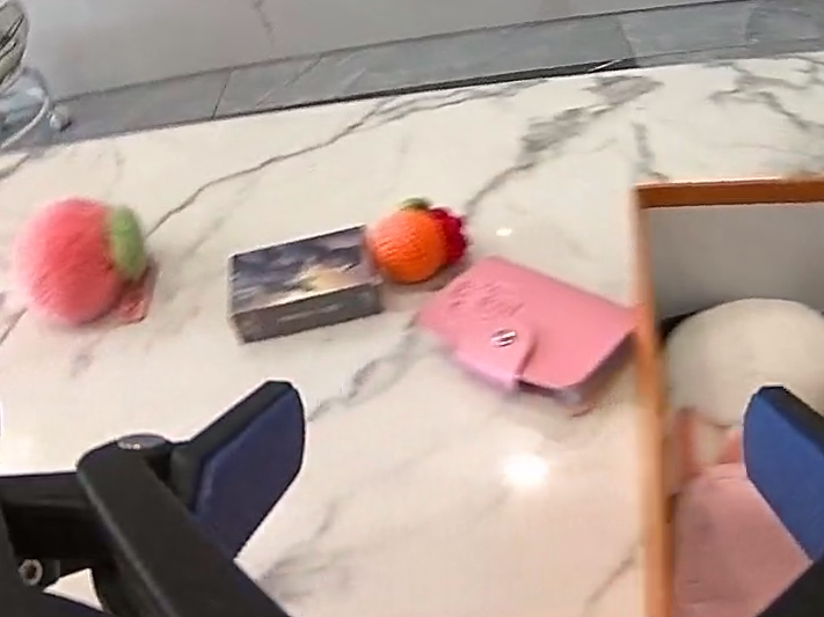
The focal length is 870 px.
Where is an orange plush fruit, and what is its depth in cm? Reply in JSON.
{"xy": [410, 240], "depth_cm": 49.8}
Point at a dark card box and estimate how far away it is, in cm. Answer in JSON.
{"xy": [306, 299], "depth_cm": 47.9}
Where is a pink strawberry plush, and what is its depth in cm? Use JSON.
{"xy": [80, 274], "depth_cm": 48.8}
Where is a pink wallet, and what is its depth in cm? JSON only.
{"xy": [526, 328], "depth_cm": 44.3}
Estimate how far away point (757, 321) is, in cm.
36.2
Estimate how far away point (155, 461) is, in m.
0.10
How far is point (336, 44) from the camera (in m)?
1.73
